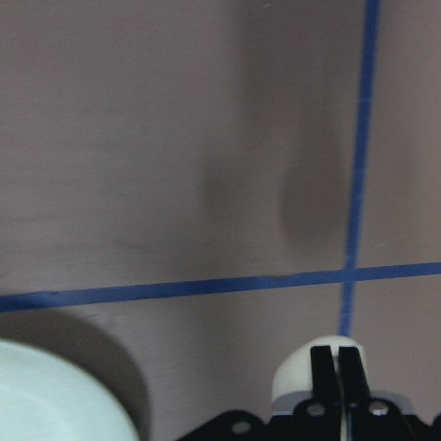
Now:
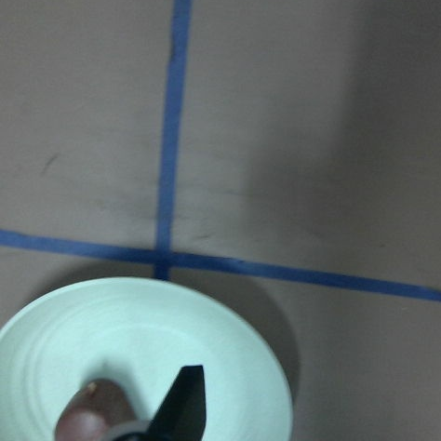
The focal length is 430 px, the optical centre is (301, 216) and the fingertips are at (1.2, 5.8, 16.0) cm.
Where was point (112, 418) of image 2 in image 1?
out of view
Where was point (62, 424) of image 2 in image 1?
out of view
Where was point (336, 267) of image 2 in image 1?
[163, 276]
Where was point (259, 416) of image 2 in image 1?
out of view
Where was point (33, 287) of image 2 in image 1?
out of view
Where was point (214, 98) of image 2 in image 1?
out of view
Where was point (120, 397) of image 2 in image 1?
out of view
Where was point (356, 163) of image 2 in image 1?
[160, 164]
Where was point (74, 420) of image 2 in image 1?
out of view
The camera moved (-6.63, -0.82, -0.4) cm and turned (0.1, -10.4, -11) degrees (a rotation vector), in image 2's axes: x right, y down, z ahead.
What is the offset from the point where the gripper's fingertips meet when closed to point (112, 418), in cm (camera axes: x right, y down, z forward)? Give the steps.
Match in image 1: out of view, so can't triangulate
Depth by eye ~ 27.2 cm
Right of the camera = (x - centre x) * depth / focal length = (112 - 301) * 27.2 / 430 = -12.0 cm
Down from the camera = (y - centre y) * depth / focal length = (418 - 216) * 27.2 / 430 = 12.8 cm
From the fingertips = (right, down, depth) - fingertips = (-12.0, 12.8, 27.2) - (1.2, 5.8, 16.0) = (-13.2, 7.0, 11.2) cm
Between the fingers? no
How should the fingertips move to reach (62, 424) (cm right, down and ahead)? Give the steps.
Match in image 1: out of view, so can't triangulate
Depth by eye ~ 26.4 cm
Right of the camera = (x - centre x) * depth / focal length = (62 - 301) * 26.4 / 430 = -14.7 cm
Down from the camera = (y - centre y) * depth / focal length = (424 - 216) * 26.4 / 430 = 12.8 cm
From the fingertips = (right, down, depth) - fingertips = (-14.7, 12.8, 26.4) - (1.2, 5.8, 16.0) = (-15.9, 7.0, 10.4) cm
Between the fingers? no
